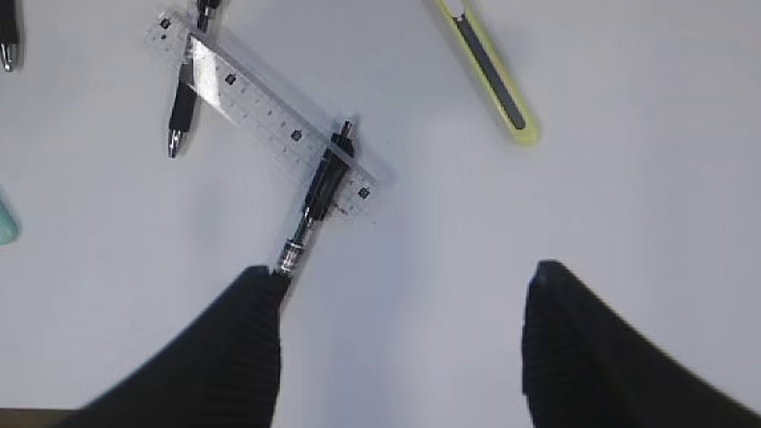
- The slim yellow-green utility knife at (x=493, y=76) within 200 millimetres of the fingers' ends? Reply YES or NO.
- NO
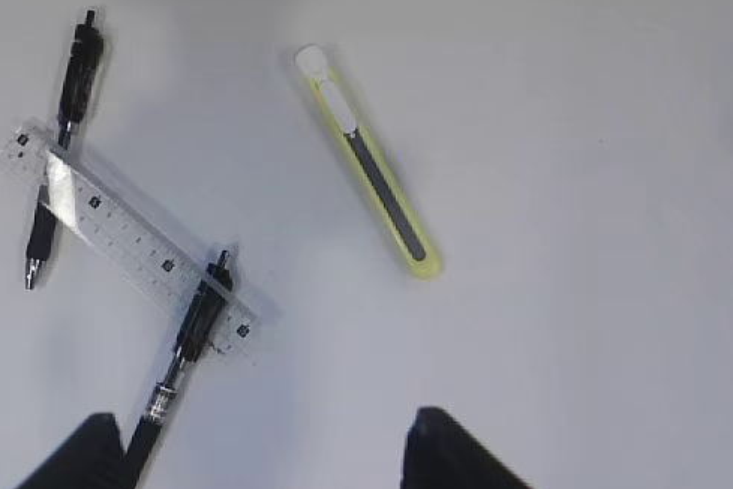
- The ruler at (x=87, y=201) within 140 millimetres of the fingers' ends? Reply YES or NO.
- NO
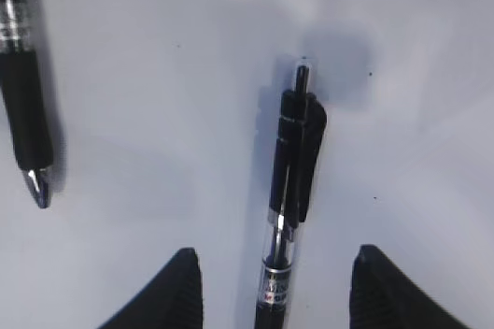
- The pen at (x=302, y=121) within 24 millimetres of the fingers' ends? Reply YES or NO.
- NO
